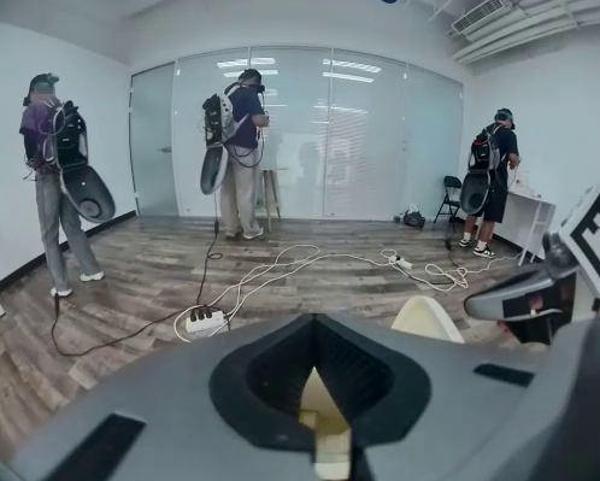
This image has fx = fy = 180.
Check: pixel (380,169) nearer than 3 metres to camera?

yep

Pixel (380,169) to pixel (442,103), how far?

1.51 metres

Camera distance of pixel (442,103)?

1.79 metres

